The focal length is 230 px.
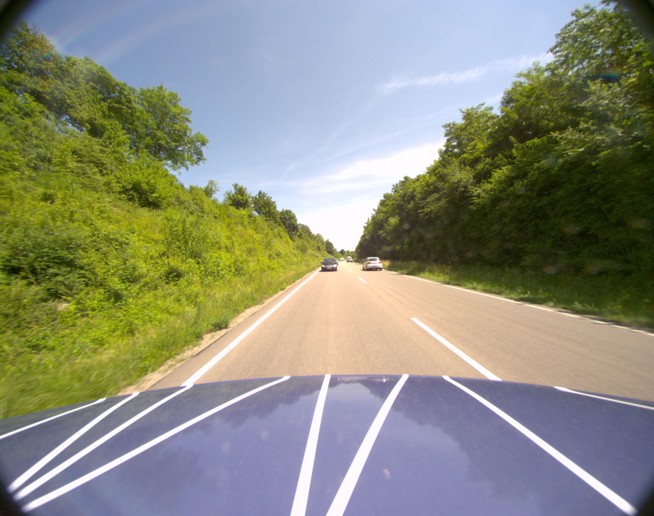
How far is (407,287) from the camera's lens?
12.1 metres

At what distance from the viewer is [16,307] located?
5.08 m

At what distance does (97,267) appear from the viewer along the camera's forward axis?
7006mm

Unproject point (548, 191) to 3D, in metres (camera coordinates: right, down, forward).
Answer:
(11.10, -3.50, 11.56)

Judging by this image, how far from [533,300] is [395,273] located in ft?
43.3

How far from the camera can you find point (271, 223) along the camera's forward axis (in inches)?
2493

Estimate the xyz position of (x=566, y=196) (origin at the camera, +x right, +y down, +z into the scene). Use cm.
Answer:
(1018, -274, 982)

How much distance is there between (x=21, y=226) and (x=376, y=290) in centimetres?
1240

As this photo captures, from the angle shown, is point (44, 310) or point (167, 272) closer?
point (44, 310)

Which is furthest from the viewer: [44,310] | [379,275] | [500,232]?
[379,275]

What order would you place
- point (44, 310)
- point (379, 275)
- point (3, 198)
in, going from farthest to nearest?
point (379, 275) > point (3, 198) > point (44, 310)

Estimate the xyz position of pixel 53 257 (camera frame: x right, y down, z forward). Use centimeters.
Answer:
(-758, -10, 634)

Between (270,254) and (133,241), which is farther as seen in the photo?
(270,254)

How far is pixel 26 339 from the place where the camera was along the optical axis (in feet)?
15.3

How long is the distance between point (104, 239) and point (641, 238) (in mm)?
19331

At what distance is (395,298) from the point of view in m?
8.96

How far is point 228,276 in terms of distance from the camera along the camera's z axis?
15.7 meters

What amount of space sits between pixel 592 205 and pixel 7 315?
18.2m

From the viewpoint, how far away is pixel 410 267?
2287 centimetres

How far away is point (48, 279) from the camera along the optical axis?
591cm

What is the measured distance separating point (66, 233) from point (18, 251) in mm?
1348

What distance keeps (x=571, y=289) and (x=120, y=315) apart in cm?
1636

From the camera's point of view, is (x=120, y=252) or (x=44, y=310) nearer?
(x=44, y=310)
